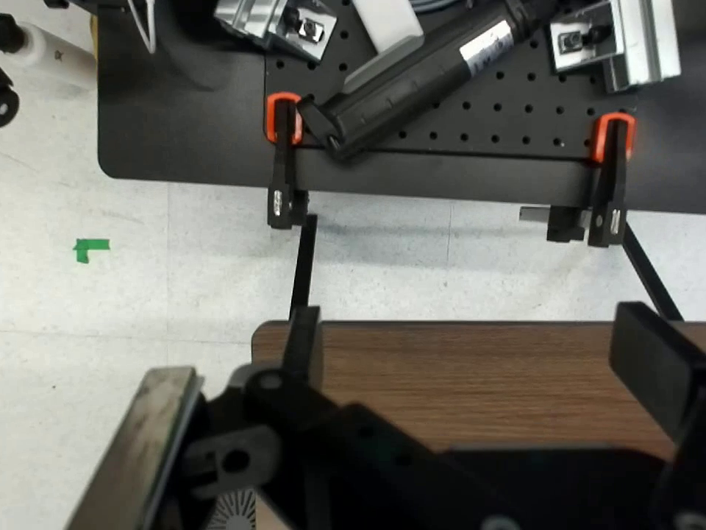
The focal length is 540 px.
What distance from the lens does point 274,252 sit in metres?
1.192

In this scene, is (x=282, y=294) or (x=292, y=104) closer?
(x=292, y=104)

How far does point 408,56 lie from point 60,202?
103.9 cm

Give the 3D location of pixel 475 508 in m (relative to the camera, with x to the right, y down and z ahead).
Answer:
(0.016, 0.032, 0.070)

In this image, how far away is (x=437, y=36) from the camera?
418 millimetres

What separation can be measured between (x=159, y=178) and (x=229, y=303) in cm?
75.0

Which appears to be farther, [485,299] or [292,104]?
[485,299]

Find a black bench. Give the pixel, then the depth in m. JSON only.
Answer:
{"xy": [187, 148], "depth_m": 0.484}

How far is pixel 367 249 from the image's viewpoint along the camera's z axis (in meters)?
1.189

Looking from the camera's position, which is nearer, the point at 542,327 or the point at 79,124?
the point at 542,327

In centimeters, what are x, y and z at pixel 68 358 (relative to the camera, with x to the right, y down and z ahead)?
(-64.2, 21.1, 125.7)

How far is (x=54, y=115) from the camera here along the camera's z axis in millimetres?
1183

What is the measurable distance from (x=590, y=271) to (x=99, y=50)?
3.412 ft

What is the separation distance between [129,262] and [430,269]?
0.664 m

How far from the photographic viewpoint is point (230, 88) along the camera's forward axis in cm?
47.5

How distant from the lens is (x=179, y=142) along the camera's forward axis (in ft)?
1.587

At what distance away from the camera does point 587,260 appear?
1172 millimetres

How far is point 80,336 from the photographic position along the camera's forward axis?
1.248m
